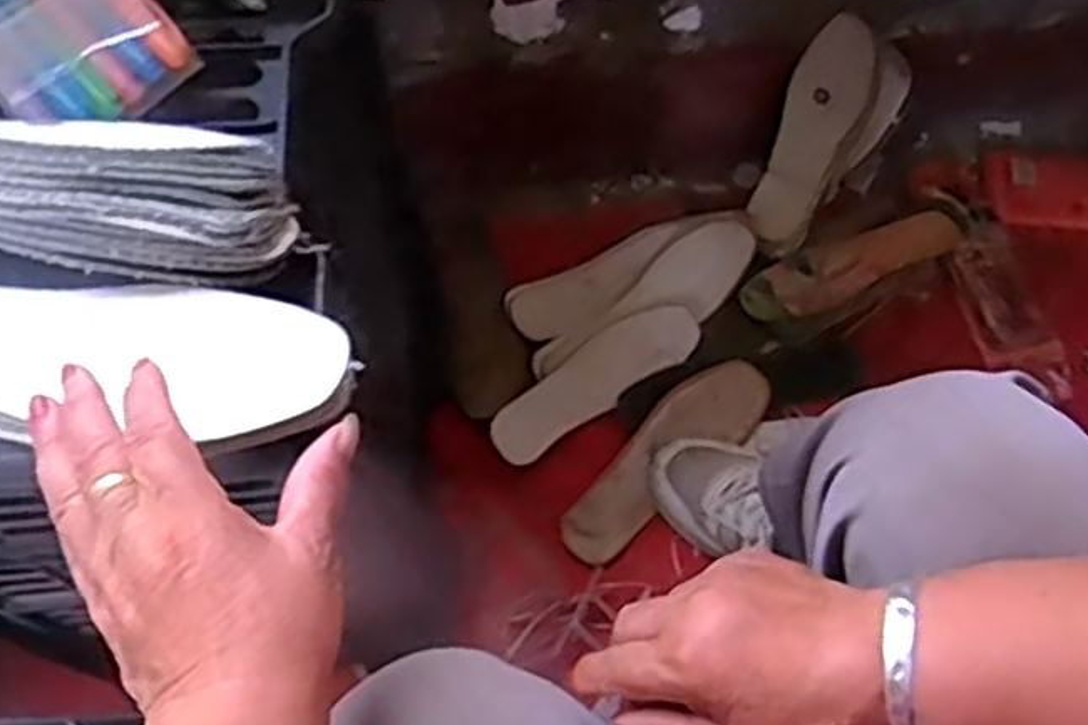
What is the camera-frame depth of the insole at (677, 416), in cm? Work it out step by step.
Opposite edges: (565, 546), (758, 371)
Real span across the view: about 23.0 cm
Apparent span = sqrt((758 - 565)^2 + (546 - 371)^2) = 261 px
Focal length: about 1050 px
Distance = focal length * real span / apparent span = 1050 * 23.0 / 261 = 92.5 cm
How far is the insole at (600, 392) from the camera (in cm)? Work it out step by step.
Opposite edges: (494, 446), (690, 313)
Real span across the view: about 21.1 cm
Apparent span = sqrt((690 - 494)^2 + (446 - 313)^2) = 237 px
Distance = focal length * real span / apparent span = 1050 * 21.1 / 237 = 93.5 cm
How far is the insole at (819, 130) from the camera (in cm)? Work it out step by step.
Opposite edges: (865, 22), (757, 238)
Real span across the view: about 22.3 cm
Apparent span = sqrt((865 - 757)^2 + (238 - 22)^2) = 241 px
Distance = focal length * real span / apparent span = 1050 * 22.3 / 241 = 97.2 cm
